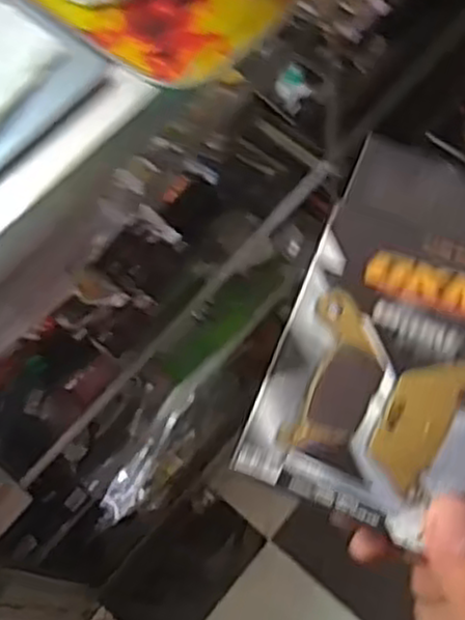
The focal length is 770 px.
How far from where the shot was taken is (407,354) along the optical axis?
0.256 m

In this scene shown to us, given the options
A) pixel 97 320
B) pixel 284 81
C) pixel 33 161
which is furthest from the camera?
pixel 284 81

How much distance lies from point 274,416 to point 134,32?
1.188ft

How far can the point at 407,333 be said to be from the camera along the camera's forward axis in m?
0.253

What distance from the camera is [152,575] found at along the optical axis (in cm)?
137.6

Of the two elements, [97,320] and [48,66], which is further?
[97,320]

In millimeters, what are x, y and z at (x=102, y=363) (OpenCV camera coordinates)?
(-191, 78, 1155)

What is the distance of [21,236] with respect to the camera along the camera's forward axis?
512mm

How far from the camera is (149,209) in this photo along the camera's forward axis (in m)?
0.961

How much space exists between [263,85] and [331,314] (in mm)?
843

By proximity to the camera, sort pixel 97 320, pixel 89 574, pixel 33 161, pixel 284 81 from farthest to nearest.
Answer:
1. pixel 89 574
2. pixel 284 81
3. pixel 97 320
4. pixel 33 161

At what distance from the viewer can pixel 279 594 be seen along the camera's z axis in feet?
4.416

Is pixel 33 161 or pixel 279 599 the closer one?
pixel 33 161

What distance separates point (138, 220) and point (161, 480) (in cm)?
53.4

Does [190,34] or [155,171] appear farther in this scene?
[155,171]

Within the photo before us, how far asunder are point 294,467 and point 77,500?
0.872m

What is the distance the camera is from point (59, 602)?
1.316 m

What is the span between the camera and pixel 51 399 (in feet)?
3.764

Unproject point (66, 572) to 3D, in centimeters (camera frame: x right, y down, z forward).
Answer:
(-26.0, 41.4, 125.9)

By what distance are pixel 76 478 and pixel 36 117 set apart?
2.274 feet

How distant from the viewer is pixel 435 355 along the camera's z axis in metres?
0.253

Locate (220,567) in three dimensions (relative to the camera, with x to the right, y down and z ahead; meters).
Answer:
(-0.020, 0.448, 1.375)

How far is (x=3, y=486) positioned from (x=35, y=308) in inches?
9.41
